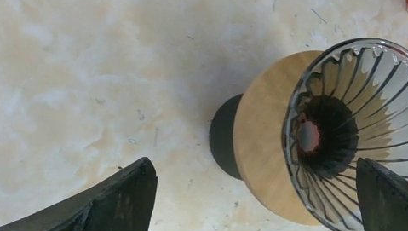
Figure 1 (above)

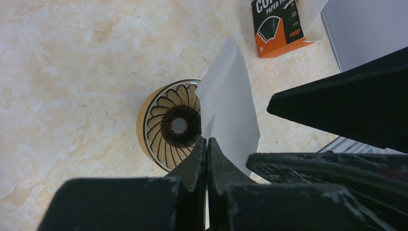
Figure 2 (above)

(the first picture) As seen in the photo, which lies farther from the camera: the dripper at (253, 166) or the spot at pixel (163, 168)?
The spot at pixel (163, 168), by depth.

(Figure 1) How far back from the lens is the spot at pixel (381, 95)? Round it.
Its depth is about 9 inches.

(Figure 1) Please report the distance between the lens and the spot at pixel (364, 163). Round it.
I'd estimate 5 inches.

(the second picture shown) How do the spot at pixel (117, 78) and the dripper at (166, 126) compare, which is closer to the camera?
The dripper at (166, 126) is in front.

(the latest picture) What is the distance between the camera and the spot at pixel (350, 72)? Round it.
Approximately 4 inches.

